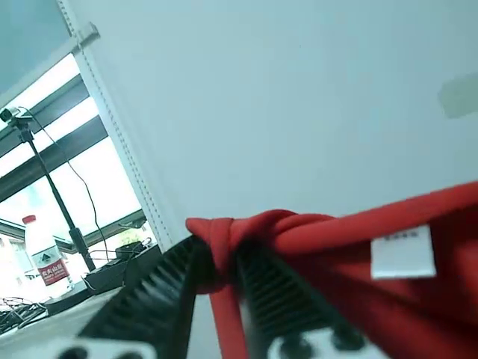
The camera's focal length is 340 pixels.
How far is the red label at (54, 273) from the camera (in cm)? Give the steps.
True size ~ 4.3 cm
Edges: (50, 264), (57, 280)
Size in the image = sqrt((57 - 50)**2 + (280 - 264)**2) = 17 px
Distance = focal length * true size / size in the image = 340 * 4.3 / 17 = 86.0 cm
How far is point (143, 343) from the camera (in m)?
0.078
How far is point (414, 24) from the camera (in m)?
0.535
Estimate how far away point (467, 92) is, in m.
0.524
